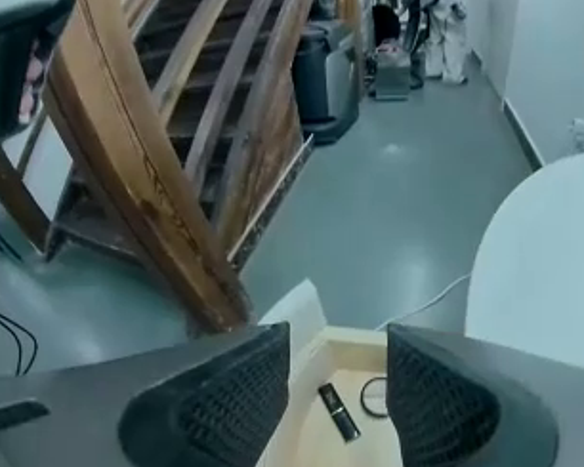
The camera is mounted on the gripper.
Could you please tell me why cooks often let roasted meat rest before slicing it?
Resting helps the meat keep more of its juices when it is cut.
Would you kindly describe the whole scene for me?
The view looks down past two dark textured gripper jaws toward a pale open box or drawer holding a couple of small dark items. Behind it, a staircase rises on the left beside a smooth grey-green floor, with a white rounded surface on the right. Further back there are a dark bin-like container and some assorted items near a pale wall.
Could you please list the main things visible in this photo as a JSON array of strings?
["gripper jaws", "staircase", "open light-coloured box or drawer", "small dark cylindrical object", "dark ring-shaped object", "white rounded surface", "cables", "dark bin-like container", "floor", "wall"]
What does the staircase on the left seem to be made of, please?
Brown wood
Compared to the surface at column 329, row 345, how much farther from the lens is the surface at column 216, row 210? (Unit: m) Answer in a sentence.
The gap is 0.8m.
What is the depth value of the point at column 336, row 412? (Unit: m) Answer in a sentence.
It's roughly 0.3m from the lens.
